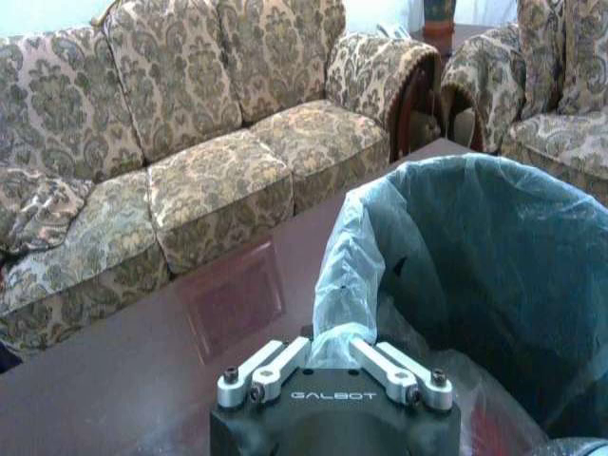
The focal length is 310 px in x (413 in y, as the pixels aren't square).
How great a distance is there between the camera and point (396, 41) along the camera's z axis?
1585 millimetres

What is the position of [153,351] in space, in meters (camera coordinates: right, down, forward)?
(-0.355, 0.207, 0.703)

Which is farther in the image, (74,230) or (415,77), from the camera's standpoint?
(415,77)

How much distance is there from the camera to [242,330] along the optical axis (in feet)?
2.319

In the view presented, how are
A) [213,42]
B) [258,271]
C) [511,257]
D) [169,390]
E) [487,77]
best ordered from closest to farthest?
[511,257] → [169,390] → [258,271] → [487,77] → [213,42]

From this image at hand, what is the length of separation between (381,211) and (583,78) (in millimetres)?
1487

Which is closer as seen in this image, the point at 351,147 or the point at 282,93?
the point at 351,147

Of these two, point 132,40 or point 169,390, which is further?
point 132,40

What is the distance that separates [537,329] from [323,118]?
1466 mm

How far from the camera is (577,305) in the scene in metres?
0.246

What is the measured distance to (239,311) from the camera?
0.750 m

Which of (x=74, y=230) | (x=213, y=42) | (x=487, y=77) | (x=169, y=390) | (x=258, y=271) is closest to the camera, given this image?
(x=169, y=390)

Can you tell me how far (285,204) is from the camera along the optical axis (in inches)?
52.99

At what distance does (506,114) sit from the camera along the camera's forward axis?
4.409ft

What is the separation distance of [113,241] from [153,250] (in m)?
0.141

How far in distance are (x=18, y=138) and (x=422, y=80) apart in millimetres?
1866

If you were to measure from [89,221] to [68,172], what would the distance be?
355 mm

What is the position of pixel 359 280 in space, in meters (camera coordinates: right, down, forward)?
(0.037, 0.027, 0.222)

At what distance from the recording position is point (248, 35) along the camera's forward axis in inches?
65.87

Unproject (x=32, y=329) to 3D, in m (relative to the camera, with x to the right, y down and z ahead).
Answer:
(-0.944, 0.253, 1.048)

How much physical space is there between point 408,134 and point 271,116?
0.775 metres

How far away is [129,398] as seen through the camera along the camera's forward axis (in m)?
0.625

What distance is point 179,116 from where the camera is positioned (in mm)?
1597
